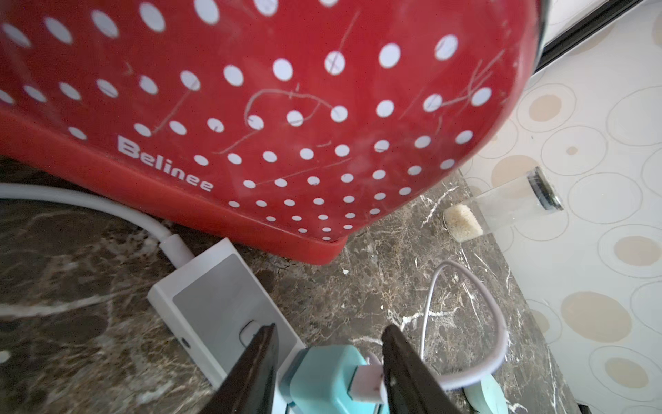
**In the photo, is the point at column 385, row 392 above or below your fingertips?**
Below

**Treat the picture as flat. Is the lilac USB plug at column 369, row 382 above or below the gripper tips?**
Below

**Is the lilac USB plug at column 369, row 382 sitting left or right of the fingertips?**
Right

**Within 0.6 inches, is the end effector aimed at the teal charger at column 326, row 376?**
No

